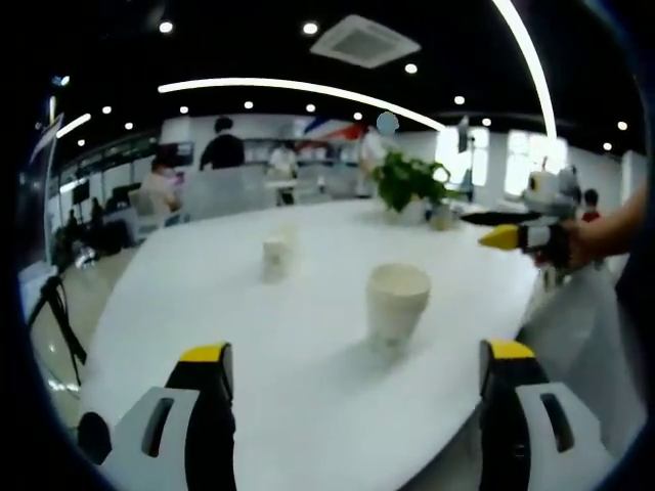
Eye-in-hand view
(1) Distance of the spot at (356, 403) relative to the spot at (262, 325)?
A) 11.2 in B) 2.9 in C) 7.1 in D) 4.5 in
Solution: C
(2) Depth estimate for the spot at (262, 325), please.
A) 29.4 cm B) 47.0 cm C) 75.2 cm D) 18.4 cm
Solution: A
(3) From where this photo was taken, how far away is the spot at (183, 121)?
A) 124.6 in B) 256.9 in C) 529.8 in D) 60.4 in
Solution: A
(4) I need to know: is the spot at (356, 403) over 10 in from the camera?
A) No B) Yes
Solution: A
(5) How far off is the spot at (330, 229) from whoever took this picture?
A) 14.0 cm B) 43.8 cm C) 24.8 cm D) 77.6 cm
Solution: D
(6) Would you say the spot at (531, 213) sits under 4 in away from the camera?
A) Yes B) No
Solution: B
